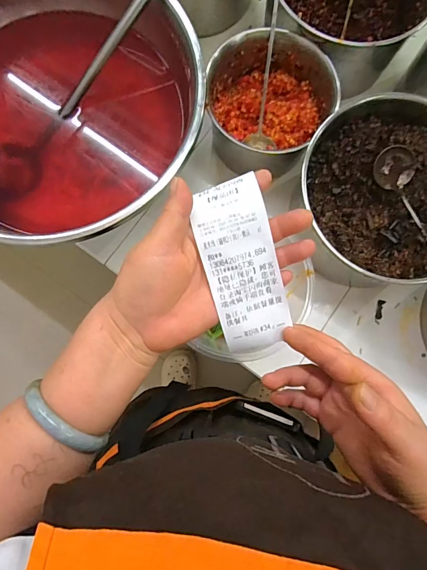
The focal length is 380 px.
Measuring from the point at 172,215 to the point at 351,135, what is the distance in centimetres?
30.5

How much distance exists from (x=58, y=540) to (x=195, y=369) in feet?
3.621

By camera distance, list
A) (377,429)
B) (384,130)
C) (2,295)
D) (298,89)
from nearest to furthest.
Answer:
(377,429) < (384,130) < (298,89) < (2,295)

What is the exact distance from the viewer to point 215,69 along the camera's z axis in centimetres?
46.7

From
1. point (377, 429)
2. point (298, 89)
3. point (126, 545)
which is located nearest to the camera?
point (126, 545)

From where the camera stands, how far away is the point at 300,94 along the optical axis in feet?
1.667

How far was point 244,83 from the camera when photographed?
0.518 m

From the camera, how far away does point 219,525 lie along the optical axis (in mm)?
185

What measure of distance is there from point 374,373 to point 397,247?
234 millimetres

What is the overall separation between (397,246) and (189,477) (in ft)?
1.234

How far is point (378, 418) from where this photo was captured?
234 millimetres

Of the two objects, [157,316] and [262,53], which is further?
[262,53]

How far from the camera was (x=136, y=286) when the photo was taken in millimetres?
256

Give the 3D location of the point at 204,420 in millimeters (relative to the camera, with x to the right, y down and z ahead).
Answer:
(-9, 143, 396)

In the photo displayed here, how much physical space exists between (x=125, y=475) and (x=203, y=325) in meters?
0.116

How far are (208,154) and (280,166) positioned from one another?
107mm

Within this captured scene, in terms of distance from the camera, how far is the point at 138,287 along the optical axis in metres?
0.255

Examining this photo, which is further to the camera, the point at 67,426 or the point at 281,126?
the point at 281,126

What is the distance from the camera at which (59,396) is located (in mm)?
265

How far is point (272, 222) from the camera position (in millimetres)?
283

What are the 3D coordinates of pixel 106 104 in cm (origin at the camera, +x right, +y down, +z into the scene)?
(-14.4, -24.3, 50.8)

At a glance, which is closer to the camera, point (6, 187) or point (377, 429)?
point (377, 429)

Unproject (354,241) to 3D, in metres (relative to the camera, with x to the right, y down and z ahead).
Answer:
(0.172, -0.053, 0.460)
